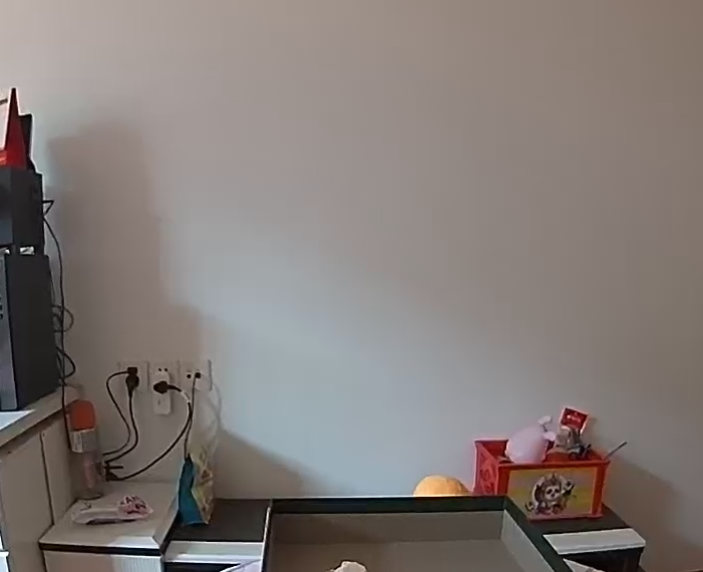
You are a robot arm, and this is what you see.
What's the depth of the point at (575, 531) in this frame, in m? No need to be exact. 1.4
Answer this for the image: the point at (350, 548) closer to the camera than the point at (436, 124)? yes
How far is the point at (575, 531) from the point at (202, 104), in m? No need to be exact. 1.5
Estimate the camera's range to the point at (202, 104). I need it in m. No need to be exact. 1.6
Give the depth of the point at (472, 0) relative to the camera. I need it in m. No need to be exact. 1.7
